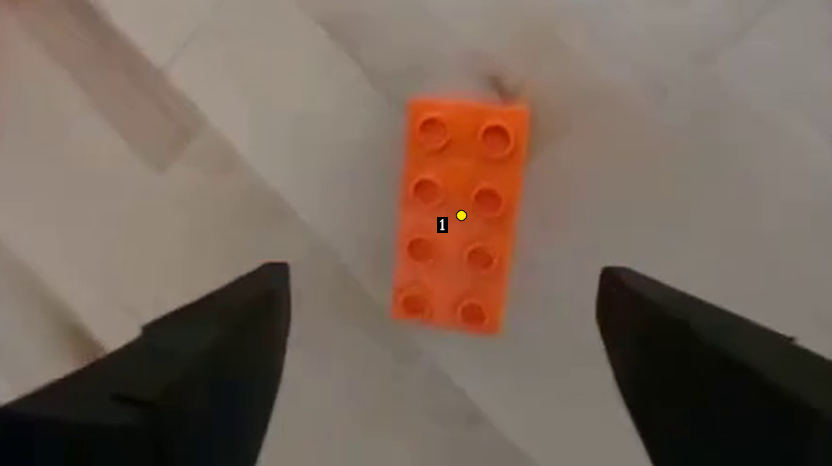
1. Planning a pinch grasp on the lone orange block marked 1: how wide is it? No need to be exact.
29 mm
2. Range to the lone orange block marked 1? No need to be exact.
153 mm
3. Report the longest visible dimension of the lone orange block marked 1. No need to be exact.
60 mm
